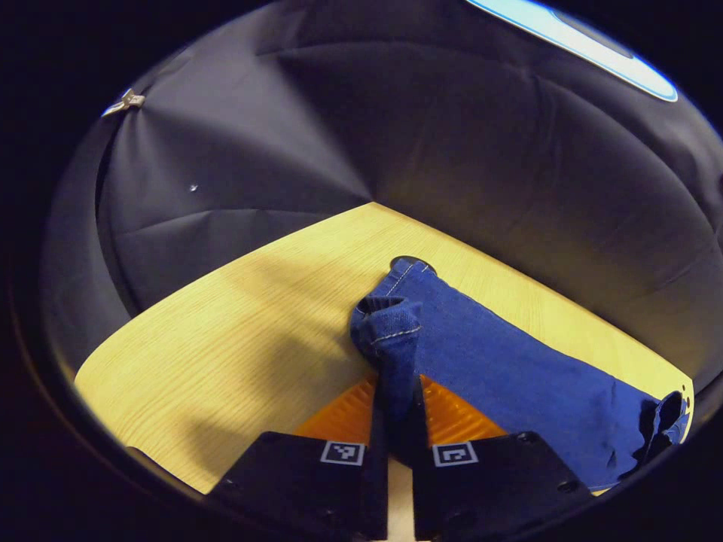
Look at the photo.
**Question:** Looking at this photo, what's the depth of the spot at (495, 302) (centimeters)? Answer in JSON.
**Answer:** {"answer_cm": 23.9}

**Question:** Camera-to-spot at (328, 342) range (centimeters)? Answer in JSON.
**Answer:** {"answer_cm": 16.4}

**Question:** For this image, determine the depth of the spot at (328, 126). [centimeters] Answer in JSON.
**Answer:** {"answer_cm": 31.2}

